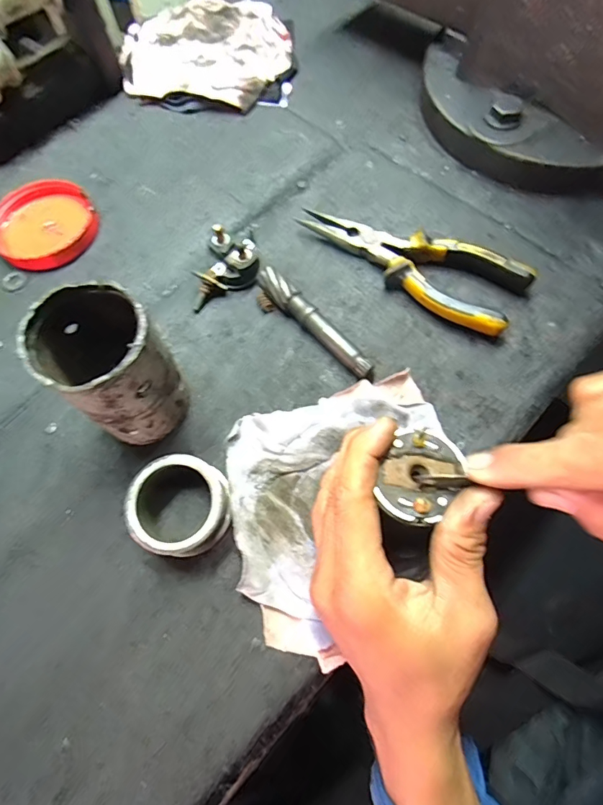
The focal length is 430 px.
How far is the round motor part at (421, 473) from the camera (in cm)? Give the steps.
Edge pixels: (443, 439), (399, 522)
Physical size across the view ≈ 4.7 cm
Size in pixels = sqrt((443 - 399)^2 + (522 - 439)^2) = 94 px
Depth = focal length * physical size / size in pixels = 430 * 4.7 / 94 = 21.5 cm
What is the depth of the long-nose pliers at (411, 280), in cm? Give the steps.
Edge pixels: (324, 213), (518, 294)
Physical size across the view ≈ 17.2 cm
Size in pixels = sqrt((518 - 324)^2 + (294 - 213)^2) = 210 px
Depth = focal length * physical size / size in pixels = 430 * 17.2 / 210 = 35.2 cm
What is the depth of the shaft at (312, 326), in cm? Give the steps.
Edge pixels: (258, 272), (372, 379)
Physical size across the view ≈ 12.3 cm
Size in pixels = sqrt((372 - 258)^2 + (379 - 272)^2) = 156 px
Depth = focal length * physical size / size in pixels = 430 * 12.3 / 156 = 33.9 cm
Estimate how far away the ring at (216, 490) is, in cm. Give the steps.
Edge pixels: (123, 506), (229, 506)
Physical size across the view ≈ 7.1 cm
Size in pixels = 229 - 123 = 106 px
Depth = focal length * physical size / size in pixels = 430 * 7.1 / 106 = 28.8 cm
